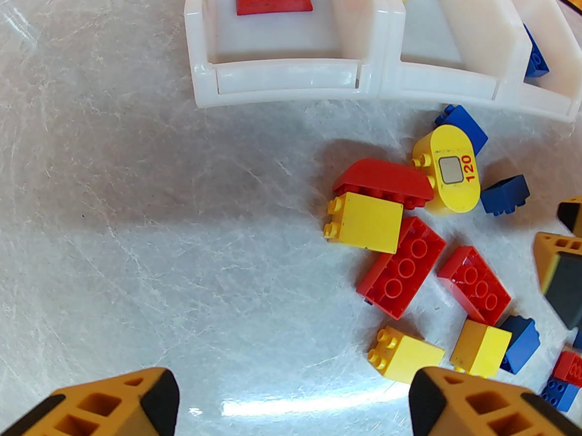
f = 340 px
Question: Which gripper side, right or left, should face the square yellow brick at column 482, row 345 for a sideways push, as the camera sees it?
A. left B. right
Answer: B

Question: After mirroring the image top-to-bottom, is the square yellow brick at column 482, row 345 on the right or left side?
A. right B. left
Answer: A

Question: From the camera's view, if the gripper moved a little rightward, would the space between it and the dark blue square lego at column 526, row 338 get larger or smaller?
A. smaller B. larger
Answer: A

